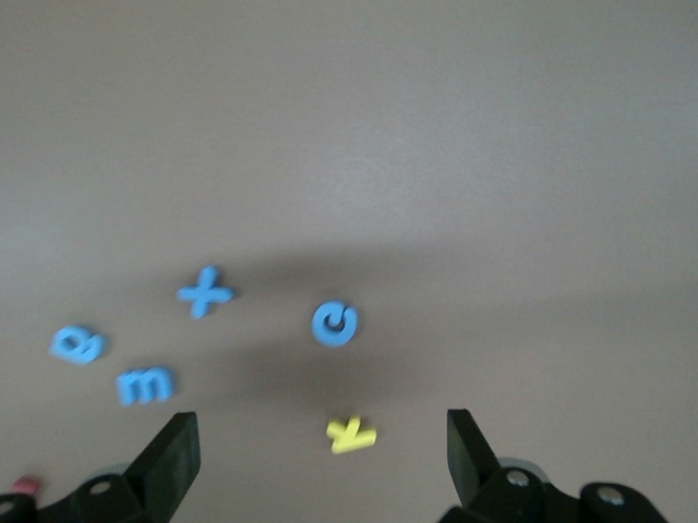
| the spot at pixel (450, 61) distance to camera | 295mm |
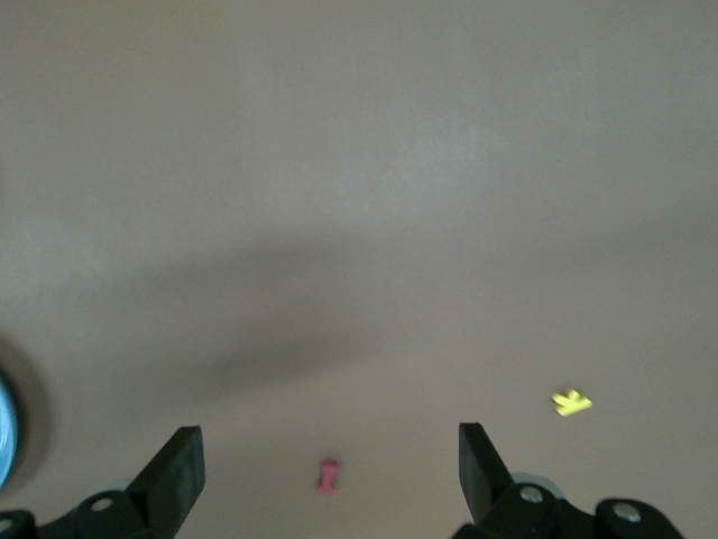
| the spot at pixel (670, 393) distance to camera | 434mm |
